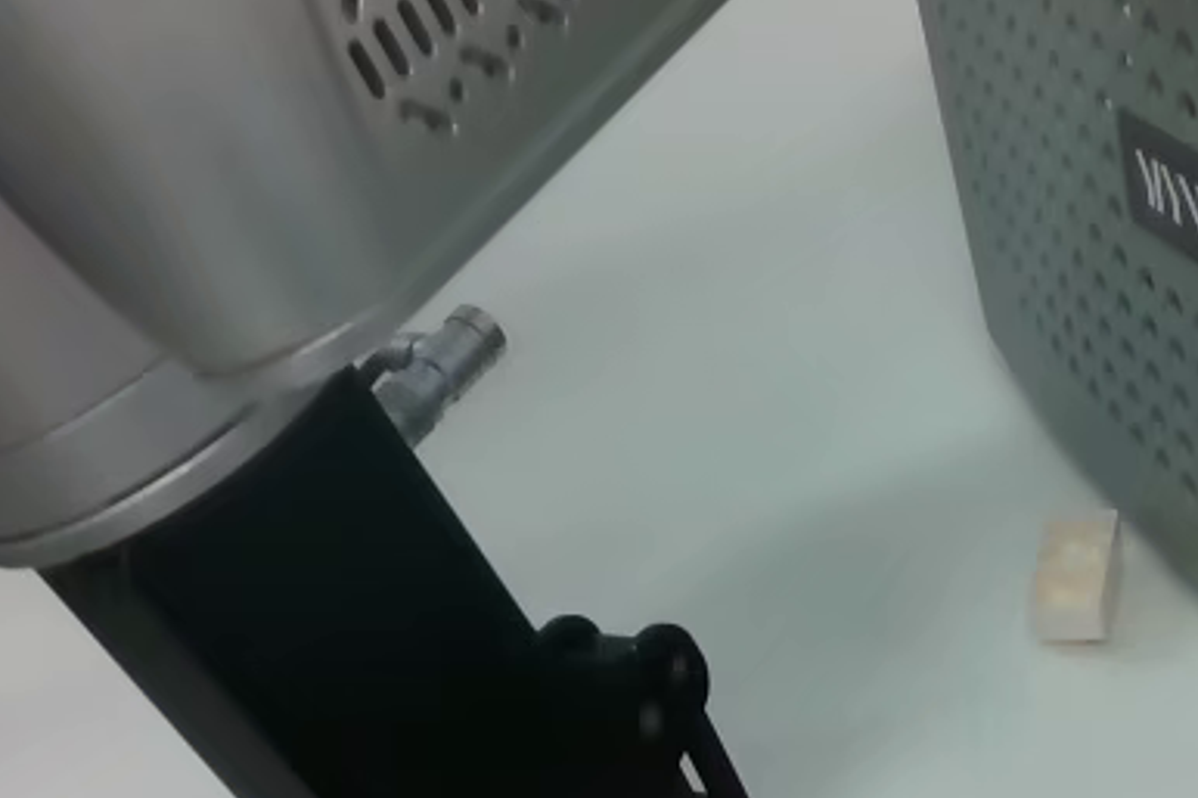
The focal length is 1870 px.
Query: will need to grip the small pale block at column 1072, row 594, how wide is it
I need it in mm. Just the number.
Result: 17
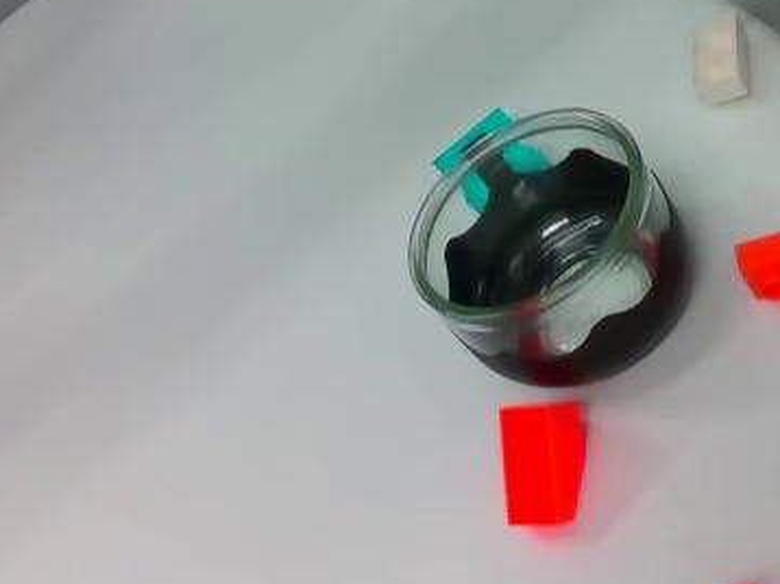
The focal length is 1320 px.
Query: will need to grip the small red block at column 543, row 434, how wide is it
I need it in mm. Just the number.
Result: 22
